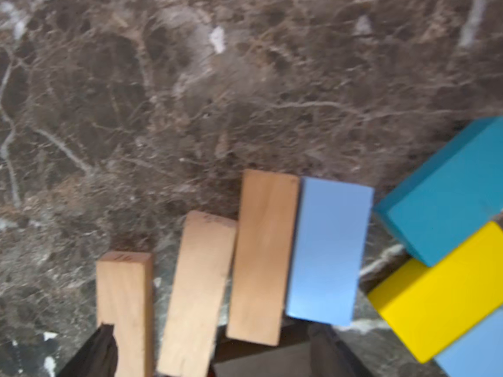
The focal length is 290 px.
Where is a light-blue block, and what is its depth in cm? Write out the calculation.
Location: (334, 206)
Opposite edges: (293, 247), (362, 256)
Apparent size = √((362 − 293)² + (256 − 247)²) = 70 px
Real size ≈ 3.1 cm
Distance = focal length × real size / apparent size = 290 × 3.1 / 70 = 12.8 cm
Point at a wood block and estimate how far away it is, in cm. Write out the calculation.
Location: (207, 246)
Opposite edges: (171, 292), (221, 302)
Apparent size = √((221 − 171)² + (302 − 292)²) = 51 px
Real size ≈ 2.4 cm
Distance = focal length × real size / apparent size = 290 × 2.4 / 51 = 13.6 cm
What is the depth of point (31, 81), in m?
0.154
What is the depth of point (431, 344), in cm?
13.0
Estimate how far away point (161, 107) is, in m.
0.148
